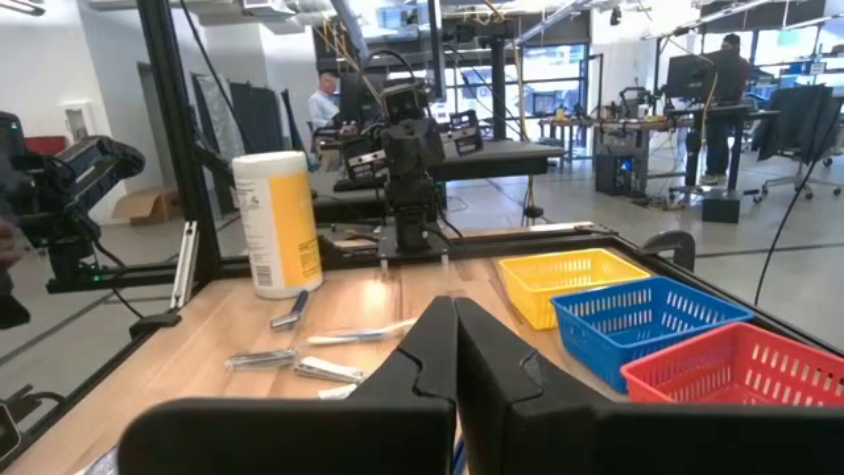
Input: Which side should I shove the blue basket at pixel [625, 321] from, left or right, so it slides out of the frame across the closer side edge?
[a] right [b] left
Output: [b]
Input: Which side should I shove the blue basket at pixel [625, 321] from, left or right, so it slides out of the frame across the closer side edge?
[a] left [b] right
Output: [a]
Input: For someone behind the camera facing the same way, is the red basket at pixel [740, 364] on their left-hand side?
[a] no [b] yes
Output: [a]
